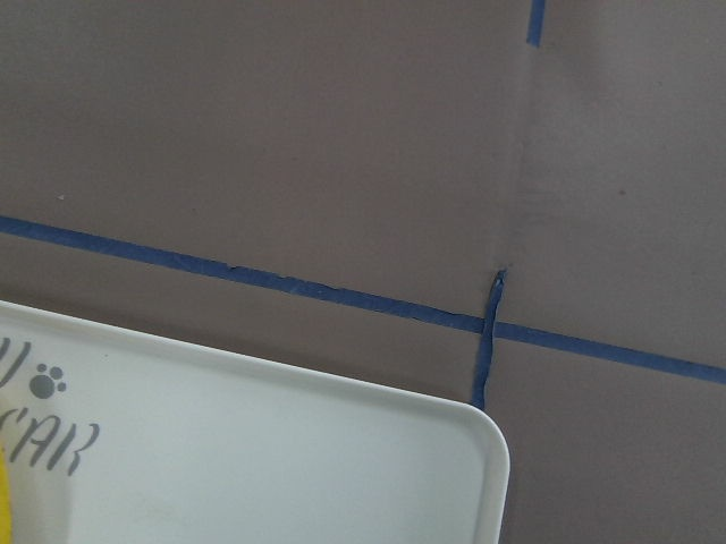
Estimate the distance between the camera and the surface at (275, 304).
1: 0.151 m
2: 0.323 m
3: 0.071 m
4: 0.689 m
2
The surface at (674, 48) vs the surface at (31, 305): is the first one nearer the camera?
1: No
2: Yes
1
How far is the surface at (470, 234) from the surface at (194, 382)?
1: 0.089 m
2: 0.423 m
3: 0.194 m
3
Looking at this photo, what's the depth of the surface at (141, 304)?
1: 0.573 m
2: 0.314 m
2
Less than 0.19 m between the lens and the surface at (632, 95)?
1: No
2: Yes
1
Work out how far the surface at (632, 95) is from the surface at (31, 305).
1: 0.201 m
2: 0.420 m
2
